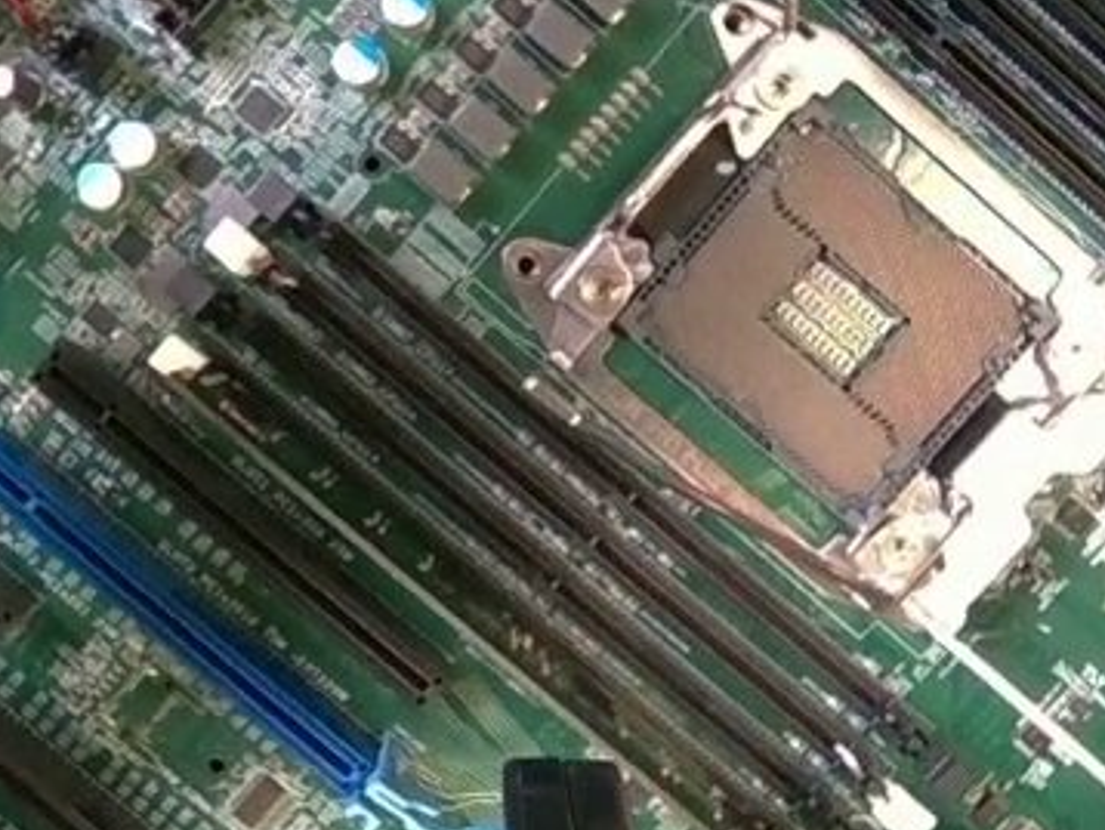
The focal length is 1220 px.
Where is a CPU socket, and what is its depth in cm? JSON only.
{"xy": [822, 307], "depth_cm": 21.6}
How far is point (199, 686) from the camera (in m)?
0.223
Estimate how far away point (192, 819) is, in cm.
22.5
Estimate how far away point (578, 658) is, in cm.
21.8
